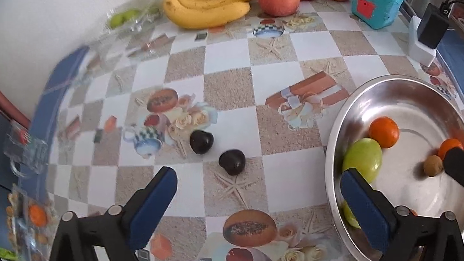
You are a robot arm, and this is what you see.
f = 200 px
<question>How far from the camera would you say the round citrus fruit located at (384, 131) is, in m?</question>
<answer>0.173 m.</answer>
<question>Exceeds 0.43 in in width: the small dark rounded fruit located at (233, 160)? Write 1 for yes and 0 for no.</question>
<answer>1</answer>
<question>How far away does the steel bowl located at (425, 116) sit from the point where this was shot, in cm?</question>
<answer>19.7 cm.</answer>
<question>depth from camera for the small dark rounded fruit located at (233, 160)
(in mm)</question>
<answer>190 mm.</answer>
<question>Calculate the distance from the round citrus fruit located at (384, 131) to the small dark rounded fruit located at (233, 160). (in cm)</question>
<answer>15.9 cm.</answer>
